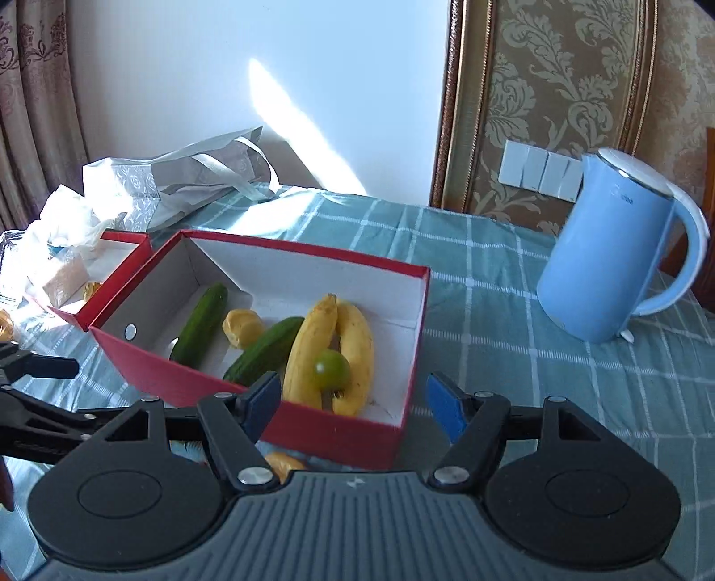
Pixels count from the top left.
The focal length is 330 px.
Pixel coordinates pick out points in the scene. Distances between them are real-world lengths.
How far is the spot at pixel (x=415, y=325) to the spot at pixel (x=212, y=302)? 23.8 cm.
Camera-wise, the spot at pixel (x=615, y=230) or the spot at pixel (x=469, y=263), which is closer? The spot at pixel (x=615, y=230).
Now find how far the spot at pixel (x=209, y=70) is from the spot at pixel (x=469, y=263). 77.2 cm.
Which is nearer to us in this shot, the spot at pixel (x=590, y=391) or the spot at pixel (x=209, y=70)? The spot at pixel (x=590, y=391).
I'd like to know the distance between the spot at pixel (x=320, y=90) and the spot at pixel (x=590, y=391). 75.2 cm.
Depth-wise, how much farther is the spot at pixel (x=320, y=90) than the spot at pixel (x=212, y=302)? 27.5 cm.
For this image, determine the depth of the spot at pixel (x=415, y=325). 37.8 cm.
